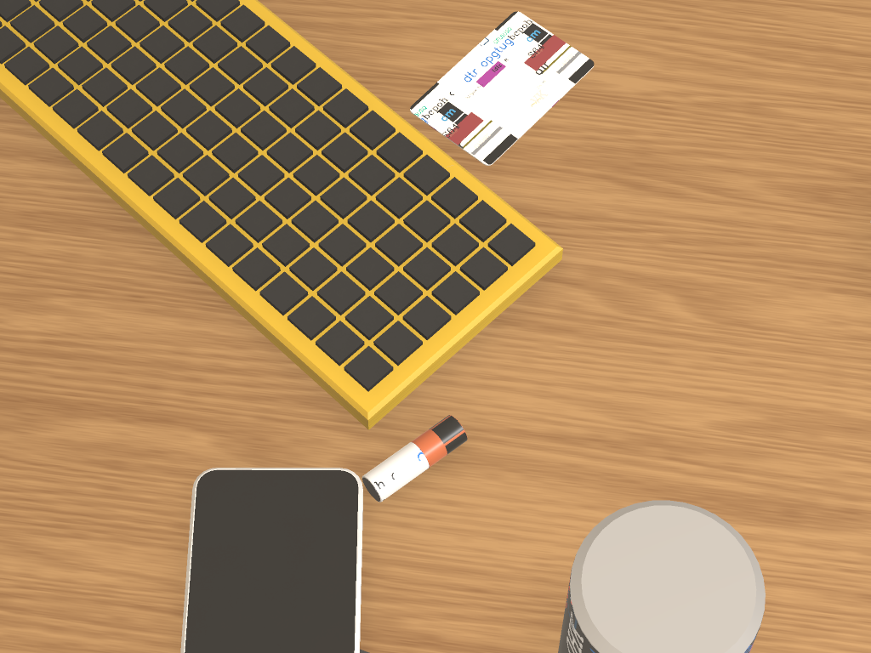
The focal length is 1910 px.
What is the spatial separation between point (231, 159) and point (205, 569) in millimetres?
212

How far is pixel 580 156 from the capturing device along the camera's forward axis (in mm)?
953

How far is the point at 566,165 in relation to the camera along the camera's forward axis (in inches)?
37.40

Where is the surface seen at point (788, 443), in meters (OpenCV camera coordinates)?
(0.162, 0.054, 0.873)

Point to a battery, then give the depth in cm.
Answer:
(414, 458), 85.3 cm

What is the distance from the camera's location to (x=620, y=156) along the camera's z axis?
0.953 m

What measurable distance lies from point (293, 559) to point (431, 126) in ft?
0.810

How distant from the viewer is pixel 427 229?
910 mm

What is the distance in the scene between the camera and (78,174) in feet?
3.106

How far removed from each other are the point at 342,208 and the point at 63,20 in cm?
18.7

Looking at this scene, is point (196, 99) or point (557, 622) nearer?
point (557, 622)

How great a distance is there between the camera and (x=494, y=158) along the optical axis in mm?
951

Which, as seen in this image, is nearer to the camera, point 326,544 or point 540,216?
point 326,544

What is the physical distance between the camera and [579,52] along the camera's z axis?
38.76 inches

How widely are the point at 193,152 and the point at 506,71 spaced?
16.8 cm

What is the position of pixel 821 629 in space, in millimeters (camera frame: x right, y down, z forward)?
(167, 132, 828)

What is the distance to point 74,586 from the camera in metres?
0.837

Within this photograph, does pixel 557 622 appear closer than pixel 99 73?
Yes
